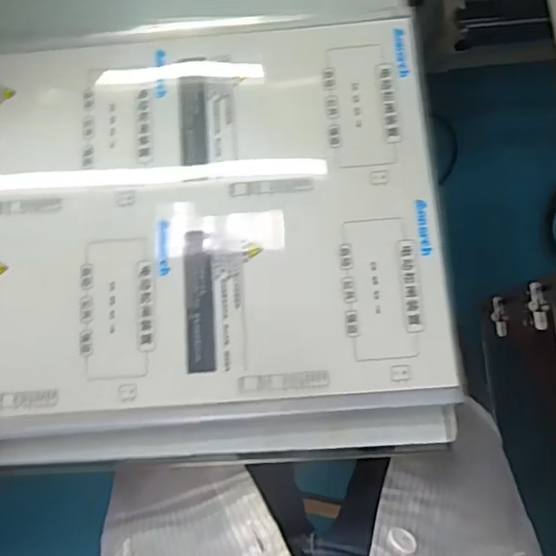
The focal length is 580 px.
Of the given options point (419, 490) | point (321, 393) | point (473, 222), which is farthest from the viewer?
point (473, 222)

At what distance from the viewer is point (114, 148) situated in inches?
16.80

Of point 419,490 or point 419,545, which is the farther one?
point 419,490

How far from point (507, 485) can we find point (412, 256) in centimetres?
28.4

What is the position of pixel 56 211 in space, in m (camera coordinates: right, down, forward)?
(-0.161, -0.050, 0.421)

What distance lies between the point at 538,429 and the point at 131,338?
0.747 meters

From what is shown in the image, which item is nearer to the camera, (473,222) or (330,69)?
(330,69)

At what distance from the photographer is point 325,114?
417 mm

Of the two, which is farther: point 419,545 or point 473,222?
point 473,222

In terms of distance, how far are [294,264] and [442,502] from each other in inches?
9.00

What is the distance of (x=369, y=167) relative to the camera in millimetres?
406

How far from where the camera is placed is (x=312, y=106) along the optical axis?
0.418 m

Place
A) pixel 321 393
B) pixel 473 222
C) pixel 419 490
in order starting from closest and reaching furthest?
pixel 321 393 → pixel 419 490 → pixel 473 222

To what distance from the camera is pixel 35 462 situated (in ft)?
1.387

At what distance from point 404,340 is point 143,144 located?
235 mm

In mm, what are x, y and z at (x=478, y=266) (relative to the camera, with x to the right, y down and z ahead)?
(454, -33, 1294)

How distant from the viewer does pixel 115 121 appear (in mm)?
429

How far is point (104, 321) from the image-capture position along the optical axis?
406mm

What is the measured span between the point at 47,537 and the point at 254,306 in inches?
48.05

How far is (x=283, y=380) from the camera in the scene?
39.1 cm

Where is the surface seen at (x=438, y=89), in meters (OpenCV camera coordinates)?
(0.354, -0.420, 1.231)

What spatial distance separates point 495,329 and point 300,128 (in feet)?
2.213

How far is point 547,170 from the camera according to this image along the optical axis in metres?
1.149
